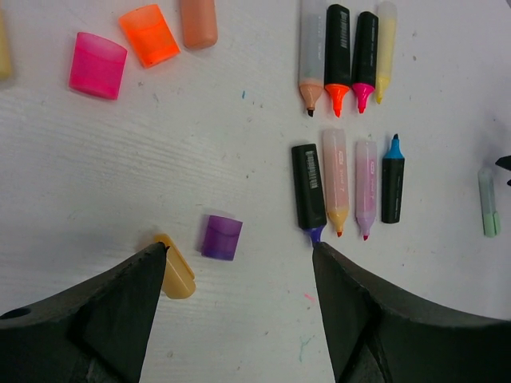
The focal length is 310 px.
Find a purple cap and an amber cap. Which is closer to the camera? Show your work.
Purple cap: at (221, 236), depth ≈ 22.6 cm
Amber cap: at (177, 276), depth ≈ 20.3 cm
Comparison: 20.3 < 22.6
Closer to the camera: amber cap
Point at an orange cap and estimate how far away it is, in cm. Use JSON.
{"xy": [149, 36], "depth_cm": 18.8}
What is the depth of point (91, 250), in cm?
19.0
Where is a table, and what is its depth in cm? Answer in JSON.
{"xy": [97, 167], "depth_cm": 18.9}
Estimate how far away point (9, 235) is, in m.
0.168
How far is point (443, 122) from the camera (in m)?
0.414
